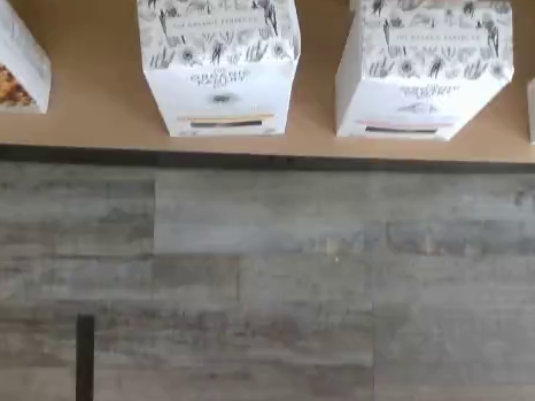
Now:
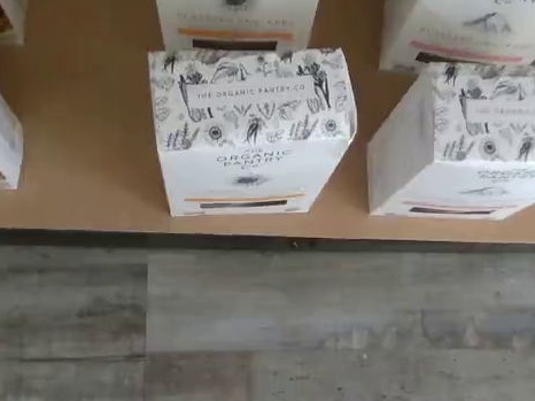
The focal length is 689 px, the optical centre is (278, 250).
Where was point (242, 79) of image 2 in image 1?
[208, 13]
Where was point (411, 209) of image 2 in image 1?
[366, 129]
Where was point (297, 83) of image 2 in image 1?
[252, 15]
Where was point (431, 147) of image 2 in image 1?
[360, 67]
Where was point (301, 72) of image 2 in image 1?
[255, 6]
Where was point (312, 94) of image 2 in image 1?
[263, 24]
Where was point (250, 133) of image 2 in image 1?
[215, 56]
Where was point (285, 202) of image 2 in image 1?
[260, 123]
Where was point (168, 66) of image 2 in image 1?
[151, 3]
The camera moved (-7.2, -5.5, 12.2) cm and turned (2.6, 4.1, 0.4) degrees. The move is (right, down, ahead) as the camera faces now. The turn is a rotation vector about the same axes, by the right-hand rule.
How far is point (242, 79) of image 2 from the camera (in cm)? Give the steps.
Same point in image 1: (208, 13)
Lens distortion: small
Corrected for the turn = (208, 13) rotated by (-2.6, -4.1, -0.4) degrees = (158, 46)
Disparity in x = 158 - 242 = -84 px
Pixels from centre = 158 - 278 = -120 px
Depth = (focal length · move right - pixels from centre · move ahead) / disparity = (689 · (-7.2) - (-120) · 12.2) / (-84) = (-4960.8 - (-1464)) / (-84) = -3496.8 / (-84) = 41.6 cm
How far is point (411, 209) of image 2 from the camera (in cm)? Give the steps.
Same point in image 1: (366, 129)
Lens distortion: small
Corrected for the turn = (366, 129) rotated by (-2.6, -4.1, -0.4) degrees = (315, 161)
Disparity in x = 315 - 411 = -96 px
Pixels from centre = 315 - 278 = 37 px
Depth = (focal length · move right - pixels from centre · move ahead) / disparity = (689 · (-7.2) - 37 · 12.2) / (-96) = (-4960.8 - 451.4) / (-96) = -5412.2 / (-96) = 56.4 cm
